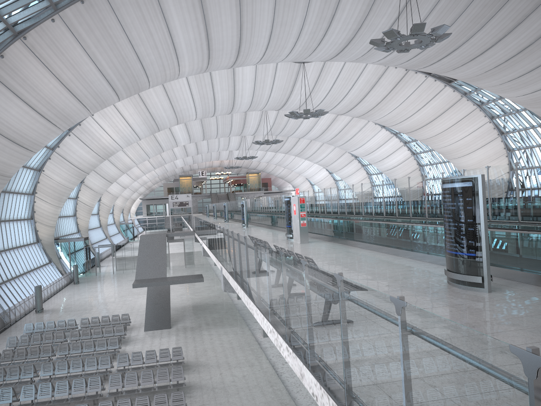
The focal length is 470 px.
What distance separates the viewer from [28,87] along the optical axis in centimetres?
2446

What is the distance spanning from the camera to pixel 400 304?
8.35 ft

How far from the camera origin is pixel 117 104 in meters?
40.9

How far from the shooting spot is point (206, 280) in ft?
138

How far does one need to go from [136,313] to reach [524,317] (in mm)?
27655

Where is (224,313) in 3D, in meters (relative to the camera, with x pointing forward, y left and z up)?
(28.86, 2.82, -6.79)

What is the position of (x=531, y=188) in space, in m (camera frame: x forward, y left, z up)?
(9.93, -5.53, 0.31)

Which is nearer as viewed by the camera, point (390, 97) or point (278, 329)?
point (278, 329)

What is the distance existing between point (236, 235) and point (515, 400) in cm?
789

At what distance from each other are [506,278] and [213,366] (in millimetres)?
13902

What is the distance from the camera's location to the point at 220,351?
69.8ft

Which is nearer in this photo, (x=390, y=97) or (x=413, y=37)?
(x=413, y=37)

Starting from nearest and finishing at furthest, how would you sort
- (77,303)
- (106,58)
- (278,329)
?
(278,329), (106,58), (77,303)

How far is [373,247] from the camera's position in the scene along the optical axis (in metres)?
14.2

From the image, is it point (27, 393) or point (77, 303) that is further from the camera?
point (77, 303)

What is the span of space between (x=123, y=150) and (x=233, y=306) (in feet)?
120

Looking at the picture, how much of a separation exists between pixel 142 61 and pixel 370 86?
26468 mm

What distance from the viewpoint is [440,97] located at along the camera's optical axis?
1874 inches

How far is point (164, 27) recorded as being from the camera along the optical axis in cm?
2539

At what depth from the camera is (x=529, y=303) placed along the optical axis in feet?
21.6

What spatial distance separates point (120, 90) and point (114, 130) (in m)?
15.4

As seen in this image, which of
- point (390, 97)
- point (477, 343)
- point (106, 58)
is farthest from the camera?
point (390, 97)

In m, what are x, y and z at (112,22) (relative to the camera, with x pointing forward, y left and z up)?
(23.84, 8.02, 9.15)
